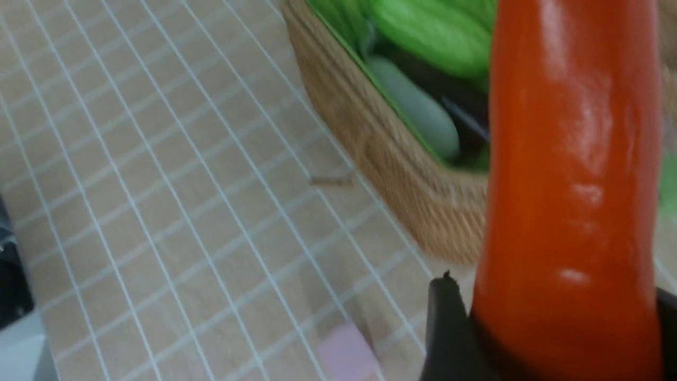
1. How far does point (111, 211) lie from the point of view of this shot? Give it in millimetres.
approx. 481 millimetres
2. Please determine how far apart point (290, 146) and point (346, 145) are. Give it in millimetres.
approx. 63 millimetres
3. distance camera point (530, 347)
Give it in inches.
approx. 3.7 inches
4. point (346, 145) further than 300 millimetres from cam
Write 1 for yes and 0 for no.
1
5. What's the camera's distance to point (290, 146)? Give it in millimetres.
approx. 482 millimetres
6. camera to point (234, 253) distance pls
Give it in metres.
approx. 0.446 metres
